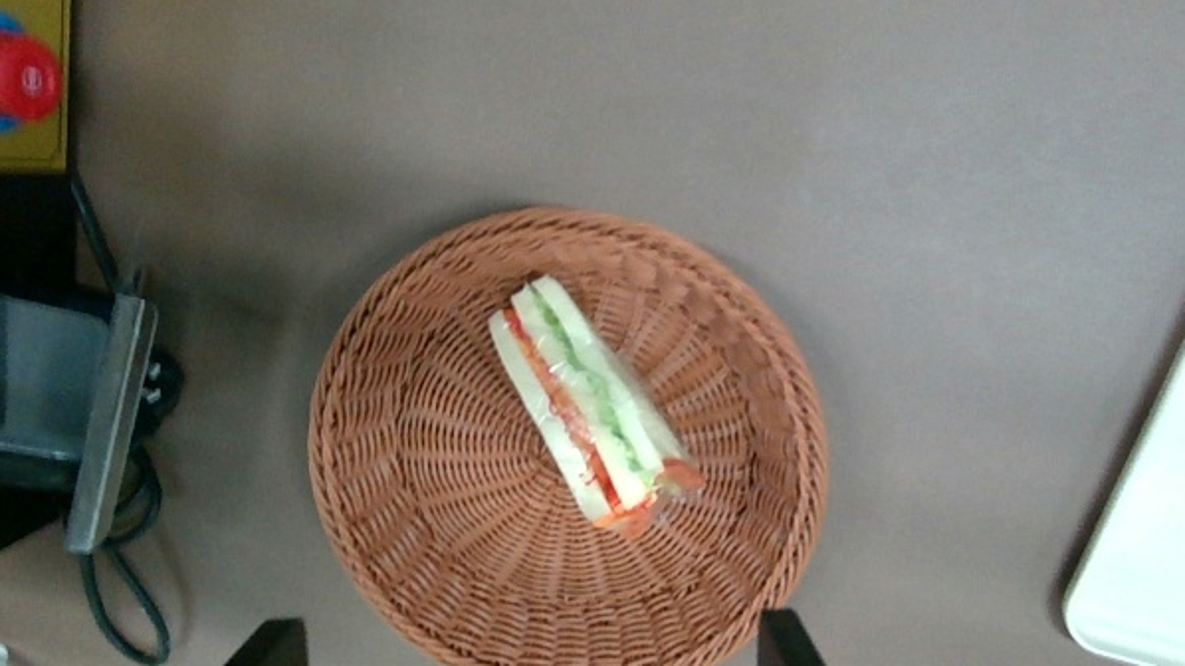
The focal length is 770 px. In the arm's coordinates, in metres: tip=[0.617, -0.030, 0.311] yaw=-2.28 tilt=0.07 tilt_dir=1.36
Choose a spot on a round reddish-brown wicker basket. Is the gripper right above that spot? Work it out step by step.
Round reddish-brown wicker basket: pixel (456, 526)
Where the gripper would land: (648, 356)
Gap right in the image ≈ -0.123 m
Gap up in the image ≈ -0.112 m
Image right, in the arm's axes = (cos(yaw), sin(yaw)) = (cos(-2.28), sin(-2.28)) = (-0.651, -0.759)
Image up, in the arm's axes = (-sin(yaw), cos(yaw)) = (0.759, -0.651)
Move = gap right * image right + gap up * image up = -0.123 * (-0.651, -0.759) + (-0.112) * (0.759, -0.651) = (-0.005, 0.166) m
New position = tip + move = (0.617, -0.030) + (-0.005, 0.166) = (0.612, 0.136) m
Length of the move = sqrt((-0.005)^2 + 0.166^2) = 0.166 m
Lined up (within 0.02 m)? 0.166 >= 0.02, so no
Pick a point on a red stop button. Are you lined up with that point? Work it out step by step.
Red stop button: pixel (32, 104)
Where the gripper would land: (648, 356)
Gap right in the image ≈ -0.318 m
Gap up in the image ≈ 0.141 m
Image right, in the arm's axes = (cos(yaw), sin(yaw)) = (cos(-2.28), sin(-2.28)) = (-0.651, -0.759)
Image up, in the arm's axes = (-sin(yaw), cos(yaw)) = (0.759, -0.651)
Move = gap right * image right + gap up * image up = -0.318 * (-0.651, -0.759) + 0.141 * (0.759, -0.651) = (0.314, 0.150) m
New position = tip + move = (0.617, -0.030) + (0.314, 0.150) = (0.931, 0.120) m
Length of the move = sqrt(0.314^2 + 0.150^2) = 0.348 m
Lined up (within 0.02 m)? 0.348 >= 0.02, so no
